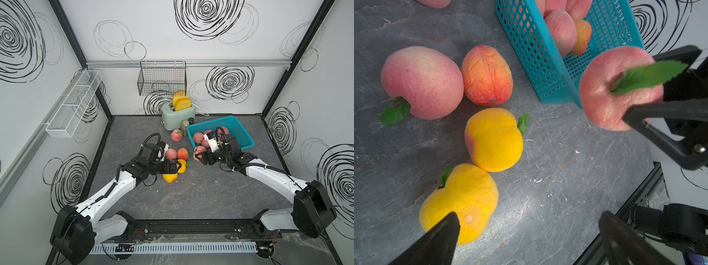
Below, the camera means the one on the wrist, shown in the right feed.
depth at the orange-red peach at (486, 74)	184 millimeters
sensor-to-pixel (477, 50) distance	190 millimeters
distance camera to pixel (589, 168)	364 millimeters
